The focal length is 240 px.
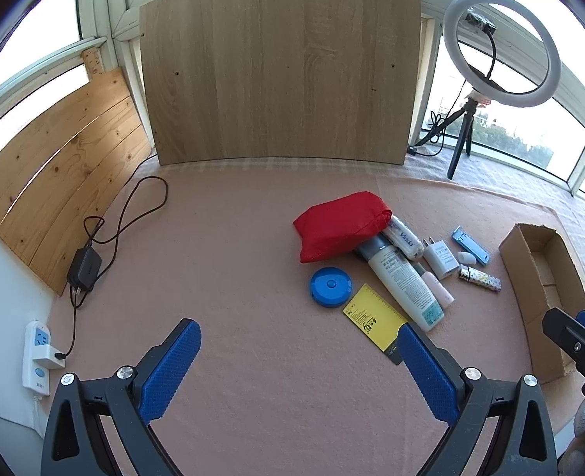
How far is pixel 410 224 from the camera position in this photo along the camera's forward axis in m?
0.34

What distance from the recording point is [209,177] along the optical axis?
44.3 centimetres

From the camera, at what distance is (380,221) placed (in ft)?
0.85

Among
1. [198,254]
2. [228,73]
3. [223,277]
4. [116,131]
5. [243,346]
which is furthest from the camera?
[116,131]

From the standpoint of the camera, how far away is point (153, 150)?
557 millimetres

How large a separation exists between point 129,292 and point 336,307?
29.0cm

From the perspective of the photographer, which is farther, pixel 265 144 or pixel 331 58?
pixel 265 144

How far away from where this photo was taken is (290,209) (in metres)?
0.37

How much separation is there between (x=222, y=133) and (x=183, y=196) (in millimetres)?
151

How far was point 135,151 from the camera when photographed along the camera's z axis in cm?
48.6

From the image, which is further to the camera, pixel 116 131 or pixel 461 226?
pixel 116 131

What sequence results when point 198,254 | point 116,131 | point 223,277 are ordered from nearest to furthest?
point 223,277
point 198,254
point 116,131

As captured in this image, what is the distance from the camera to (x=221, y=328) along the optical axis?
0.835ft

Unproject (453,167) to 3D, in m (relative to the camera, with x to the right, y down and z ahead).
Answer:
(0.345, -0.157, 0.420)

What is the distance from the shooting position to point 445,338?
9.00 inches

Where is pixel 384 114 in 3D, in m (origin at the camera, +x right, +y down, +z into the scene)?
(0.174, -0.238, 0.392)

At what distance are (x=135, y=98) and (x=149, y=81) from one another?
12.6 centimetres

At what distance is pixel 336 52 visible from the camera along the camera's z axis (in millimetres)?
326

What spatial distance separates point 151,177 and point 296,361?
0.44 metres

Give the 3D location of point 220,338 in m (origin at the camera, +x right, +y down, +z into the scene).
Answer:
(-0.083, 0.112, 0.247)

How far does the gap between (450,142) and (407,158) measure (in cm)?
20.5

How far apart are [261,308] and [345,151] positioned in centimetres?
34.5

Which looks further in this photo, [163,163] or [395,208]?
[163,163]
